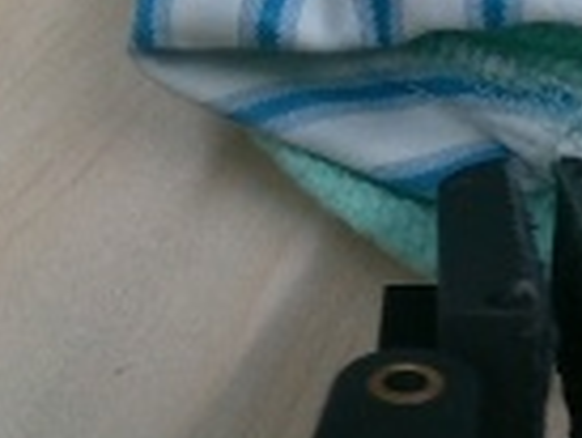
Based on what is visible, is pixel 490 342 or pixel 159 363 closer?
pixel 490 342

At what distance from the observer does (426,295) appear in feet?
0.293

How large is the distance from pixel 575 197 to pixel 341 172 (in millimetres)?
39

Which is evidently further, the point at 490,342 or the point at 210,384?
the point at 210,384

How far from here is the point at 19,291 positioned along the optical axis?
0.413 ft

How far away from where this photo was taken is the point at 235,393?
0.119 meters

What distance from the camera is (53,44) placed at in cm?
13.5

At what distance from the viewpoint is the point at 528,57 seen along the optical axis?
0.094 meters

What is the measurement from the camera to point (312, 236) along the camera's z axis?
0.124m

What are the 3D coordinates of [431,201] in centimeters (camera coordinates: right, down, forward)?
(1.6, -0.2, 10.4)

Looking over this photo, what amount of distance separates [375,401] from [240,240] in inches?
2.28

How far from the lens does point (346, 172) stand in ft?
0.395

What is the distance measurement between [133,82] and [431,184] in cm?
5.1

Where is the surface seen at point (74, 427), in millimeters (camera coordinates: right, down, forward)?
(-26, 25, 120)

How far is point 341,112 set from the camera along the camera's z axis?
0.369 feet

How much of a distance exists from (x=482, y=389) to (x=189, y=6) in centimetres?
5.8

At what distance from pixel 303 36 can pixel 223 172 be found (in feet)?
0.091

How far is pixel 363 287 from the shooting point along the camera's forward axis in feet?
0.397

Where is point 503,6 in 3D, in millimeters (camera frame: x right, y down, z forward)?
(23, -23, 97)

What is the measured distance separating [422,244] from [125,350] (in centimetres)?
4.0
